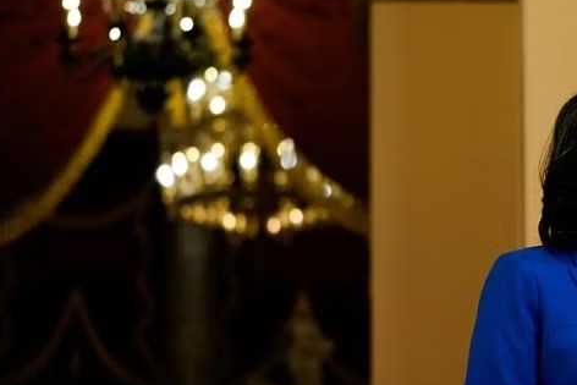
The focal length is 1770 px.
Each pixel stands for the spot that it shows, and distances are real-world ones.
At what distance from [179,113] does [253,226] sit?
1.07m

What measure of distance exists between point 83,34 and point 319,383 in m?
4.60

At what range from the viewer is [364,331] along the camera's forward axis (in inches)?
574

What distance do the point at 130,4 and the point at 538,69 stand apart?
562cm

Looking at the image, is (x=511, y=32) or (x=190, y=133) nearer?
(x=511, y=32)

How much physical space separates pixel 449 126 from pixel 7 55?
3.62 m

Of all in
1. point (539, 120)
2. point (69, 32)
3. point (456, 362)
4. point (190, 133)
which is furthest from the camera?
point (190, 133)

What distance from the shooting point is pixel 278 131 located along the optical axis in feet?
37.2

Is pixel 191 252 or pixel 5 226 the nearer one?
pixel 5 226

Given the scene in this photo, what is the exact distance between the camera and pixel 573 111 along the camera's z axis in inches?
127

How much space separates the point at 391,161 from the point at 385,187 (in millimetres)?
131

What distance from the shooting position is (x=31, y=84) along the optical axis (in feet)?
36.7

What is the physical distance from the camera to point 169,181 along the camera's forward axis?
1317 cm

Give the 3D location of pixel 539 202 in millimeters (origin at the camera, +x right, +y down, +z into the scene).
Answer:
(732, 29, 5151)

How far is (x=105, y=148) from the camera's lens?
1468 cm

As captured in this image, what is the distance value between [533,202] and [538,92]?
1.06 ft

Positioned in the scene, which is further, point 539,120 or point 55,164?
point 55,164

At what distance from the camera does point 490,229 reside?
833cm

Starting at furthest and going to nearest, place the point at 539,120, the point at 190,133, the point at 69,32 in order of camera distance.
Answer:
the point at 190,133 → the point at 69,32 → the point at 539,120

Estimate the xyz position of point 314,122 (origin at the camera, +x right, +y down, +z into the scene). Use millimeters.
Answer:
(163, -432, 11005)

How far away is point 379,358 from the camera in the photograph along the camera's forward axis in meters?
8.21

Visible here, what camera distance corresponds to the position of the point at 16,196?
36.0 feet

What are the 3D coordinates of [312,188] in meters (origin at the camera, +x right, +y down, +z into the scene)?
(0.17, -0.03, 12.72)
